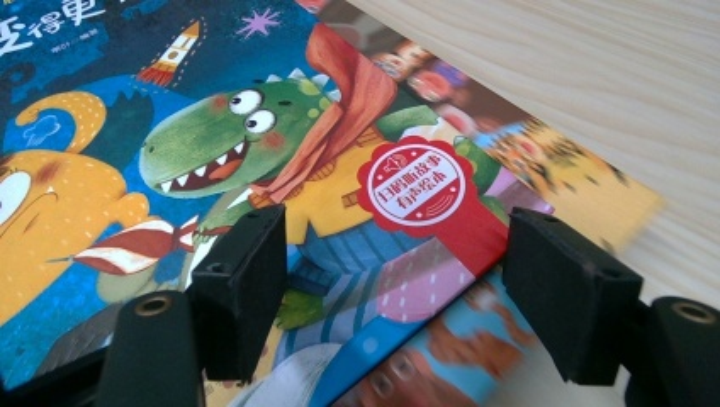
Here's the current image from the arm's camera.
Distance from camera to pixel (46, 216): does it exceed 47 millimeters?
Yes.
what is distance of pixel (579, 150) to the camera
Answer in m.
0.125 meters.
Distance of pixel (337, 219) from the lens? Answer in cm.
10.1 centimeters.
